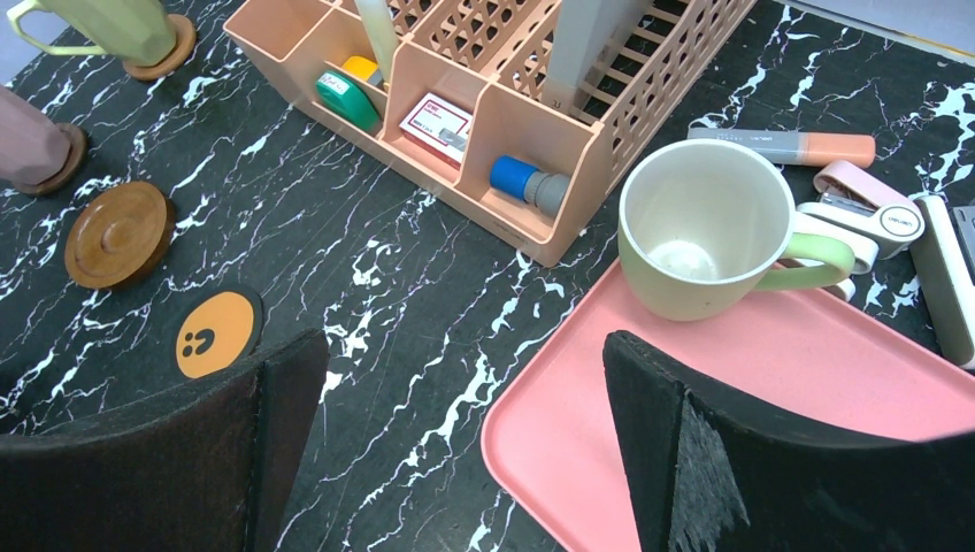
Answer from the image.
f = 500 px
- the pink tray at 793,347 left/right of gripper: Right
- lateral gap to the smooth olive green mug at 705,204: 0.14 m to the right
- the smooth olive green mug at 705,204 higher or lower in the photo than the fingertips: Higher
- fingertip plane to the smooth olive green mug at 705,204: 0.14 m
